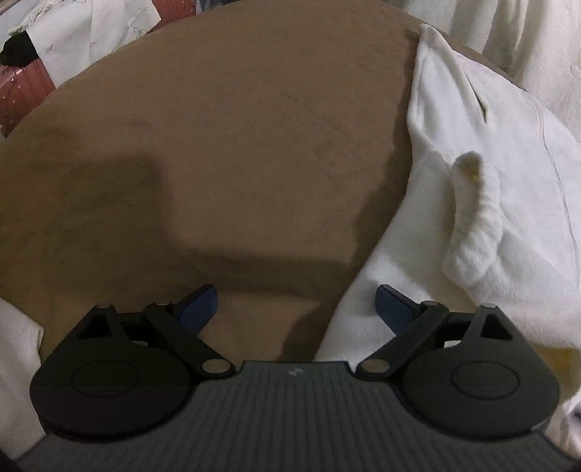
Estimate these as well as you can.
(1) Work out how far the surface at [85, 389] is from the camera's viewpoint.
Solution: approx. 4.4 centimetres
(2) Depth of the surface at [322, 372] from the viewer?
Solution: approx. 6.2 centimetres
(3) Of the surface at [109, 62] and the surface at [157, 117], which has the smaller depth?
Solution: the surface at [157, 117]
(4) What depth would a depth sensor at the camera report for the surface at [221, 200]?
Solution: approx. 18.1 centimetres
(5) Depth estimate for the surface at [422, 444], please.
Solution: approx. 3.6 centimetres
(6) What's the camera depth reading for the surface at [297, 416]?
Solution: approx. 4.8 centimetres
